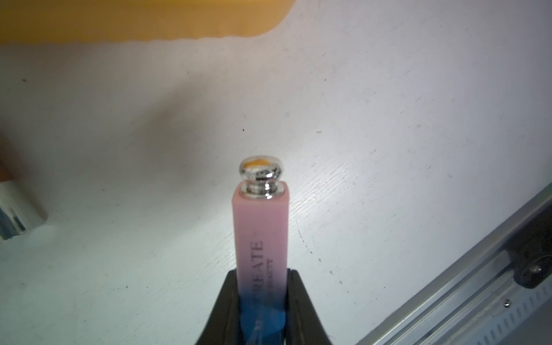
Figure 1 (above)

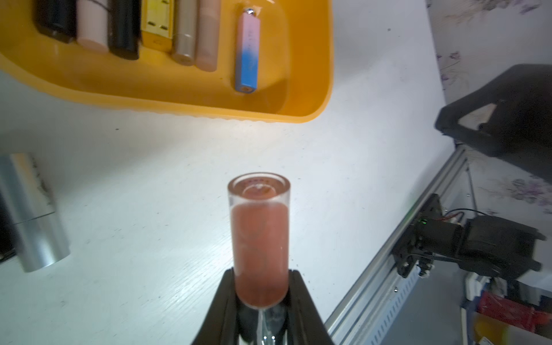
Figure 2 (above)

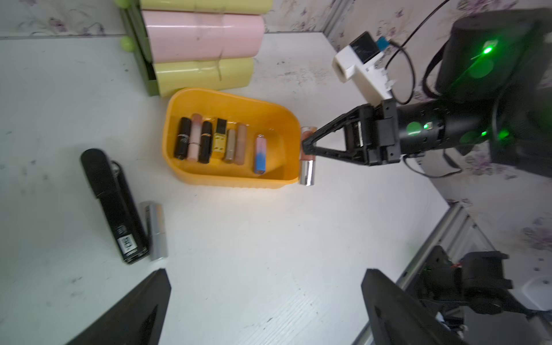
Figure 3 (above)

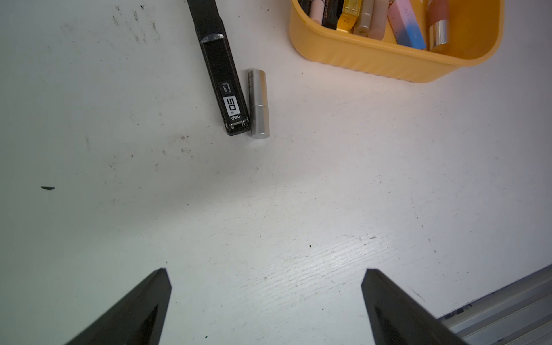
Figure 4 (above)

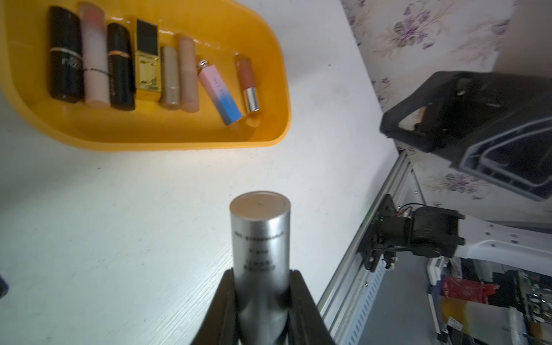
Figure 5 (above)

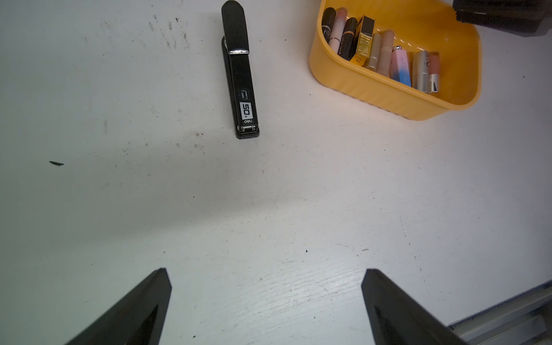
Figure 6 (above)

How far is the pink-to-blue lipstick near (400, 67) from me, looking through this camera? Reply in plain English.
The camera's distance to the pink-to-blue lipstick near (400, 67) comes out to 30.5 cm.
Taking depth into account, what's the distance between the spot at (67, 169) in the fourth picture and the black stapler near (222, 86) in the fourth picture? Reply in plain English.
distance from the spot at (67, 169) in the fourth picture to the black stapler near (222, 86) in the fourth picture is roughly 20.2 cm
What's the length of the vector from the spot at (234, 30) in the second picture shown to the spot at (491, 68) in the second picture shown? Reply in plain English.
distance from the spot at (234, 30) in the second picture shown to the spot at (491, 68) in the second picture shown is roughly 61.3 cm
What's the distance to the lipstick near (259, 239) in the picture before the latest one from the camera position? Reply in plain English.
Along the camera's viewing axis, the lipstick near (259, 239) in the picture before the latest one is 6.1 cm out.
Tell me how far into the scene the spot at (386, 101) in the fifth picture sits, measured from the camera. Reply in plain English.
The estimated depth of the spot at (386, 101) in the fifth picture from the camera is 63.0 cm.
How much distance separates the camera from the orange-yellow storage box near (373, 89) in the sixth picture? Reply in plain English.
Seen from the camera, the orange-yellow storage box near (373, 89) in the sixth picture lies at a depth of 26.8 cm.
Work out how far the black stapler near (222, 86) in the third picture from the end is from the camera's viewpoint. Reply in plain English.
The picture puts the black stapler near (222, 86) in the third picture from the end at a depth of 20.6 cm.
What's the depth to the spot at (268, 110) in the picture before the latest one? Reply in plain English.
The camera is separated from the spot at (268, 110) in the picture before the latest one by 28.4 cm.
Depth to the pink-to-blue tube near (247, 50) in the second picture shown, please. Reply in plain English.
The distance from the camera to the pink-to-blue tube near (247, 50) in the second picture shown is 20.2 cm.
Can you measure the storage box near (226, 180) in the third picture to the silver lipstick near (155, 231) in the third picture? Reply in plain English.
The segment joining the storage box near (226, 180) in the third picture and the silver lipstick near (155, 231) in the third picture has a length of 12.0 cm.
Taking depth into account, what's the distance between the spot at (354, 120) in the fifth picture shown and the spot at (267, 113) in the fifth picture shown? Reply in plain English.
A string stretched from the spot at (354, 120) in the fifth picture shown to the spot at (267, 113) in the fifth picture shown would measure 29.9 cm.
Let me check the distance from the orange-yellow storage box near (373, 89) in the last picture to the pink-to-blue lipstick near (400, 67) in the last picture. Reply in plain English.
The Euclidean distance from the orange-yellow storage box near (373, 89) in the last picture to the pink-to-blue lipstick near (400, 67) in the last picture measures 8.6 cm.
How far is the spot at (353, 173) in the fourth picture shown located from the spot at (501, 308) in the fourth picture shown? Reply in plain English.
The distance separating the spot at (353, 173) in the fourth picture shown and the spot at (501, 308) in the fourth picture shown is roughly 25.9 cm.
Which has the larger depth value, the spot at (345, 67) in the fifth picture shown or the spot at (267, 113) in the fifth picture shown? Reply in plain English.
Between the spot at (267, 113) in the fifth picture shown and the spot at (345, 67) in the fifth picture shown, the one that lies farther from the camera is the spot at (345, 67) in the fifth picture shown.
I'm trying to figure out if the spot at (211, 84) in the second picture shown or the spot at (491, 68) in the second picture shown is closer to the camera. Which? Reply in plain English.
Looking at the spot at (211, 84) in the second picture shown and the spot at (491, 68) in the second picture shown, what sits nearer the lens is the spot at (211, 84) in the second picture shown.
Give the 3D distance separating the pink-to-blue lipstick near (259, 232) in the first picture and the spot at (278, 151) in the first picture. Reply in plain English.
Measured point to point, the pink-to-blue lipstick near (259, 232) in the first picture and the spot at (278, 151) in the first picture are 9.9 cm apart.
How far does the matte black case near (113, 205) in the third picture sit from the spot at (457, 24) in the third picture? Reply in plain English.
The spot at (457, 24) in the third picture and the matte black case near (113, 205) in the third picture are 42.4 cm apart.
